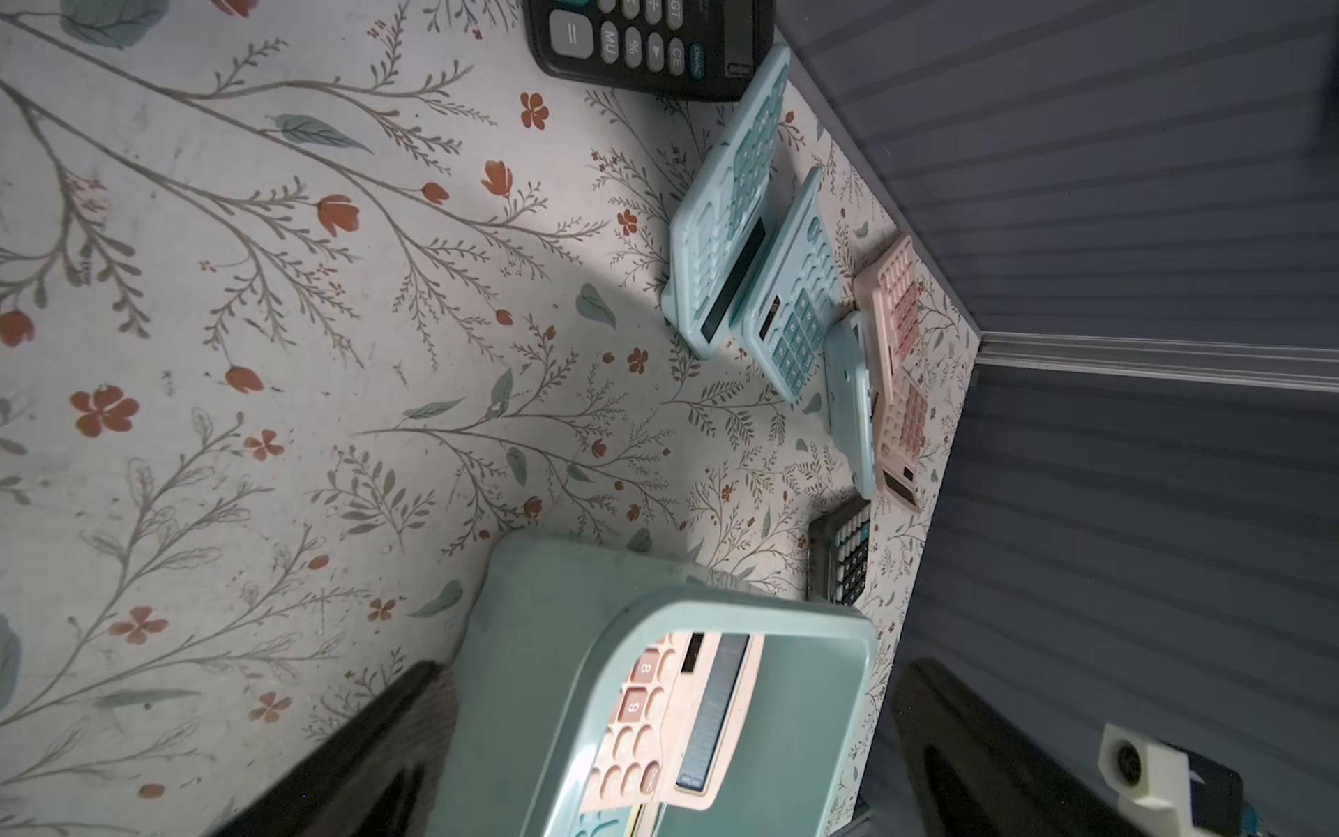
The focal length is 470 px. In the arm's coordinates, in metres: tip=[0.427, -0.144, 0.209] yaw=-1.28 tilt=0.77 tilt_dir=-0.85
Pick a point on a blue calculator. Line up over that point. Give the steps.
Blue calculator: at (718, 190)
Going straight down, the gripper lands at: (418, 473)
Gap right in the image ~ 0.122 m
Gap up in the image ~ 0.128 m
Image right, in the arm's axes = (cos(yaw), sin(yaw)) = (cos(-1.28), sin(-1.28)) = (0.287, -0.958)
Image up, in the arm's axes = (-sin(yaw), cos(yaw)) = (0.958, 0.287)
Move = gap right * image right + gap up * image up = 0.122 * (0.287, -0.958) + 0.128 * (0.958, 0.287) = (0.158, -0.080) m
New position = tip + move = (0.427, -0.144) + (0.158, -0.080) = (0.585, -0.224) m
Length of the move = sqrt(0.158**2 + (-0.080)**2) = 0.177 m
Lined up to begin with (within 0.02 m)? 0.177 >= 0.02, so no
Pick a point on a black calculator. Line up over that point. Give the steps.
Black calculator: at (676, 47)
Going straight down, the gripper lands at: (418, 473)
Gap right in the image ~ 0.142 m
Gap up in the image ~ 0.212 m
Image right, in the arm's axes = (cos(yaw), sin(yaw)) = (cos(-1.28), sin(-1.28)) = (0.287, -0.958)
Image up, in the arm's axes = (-sin(yaw), cos(yaw)) = (0.958, 0.287)
Move = gap right * image right + gap up * image up = 0.142 * (0.287, -0.958) + 0.212 * (0.958, 0.287) = (0.244, -0.075) m
New position = tip + move = (0.427, -0.144) + (0.244, -0.075) = (0.671, -0.219) m
Length of the move = sqrt(0.244**2 + (-0.075)**2) = 0.255 m
Lined up to begin with (within 0.02 m)? 0.255 >= 0.02, so no
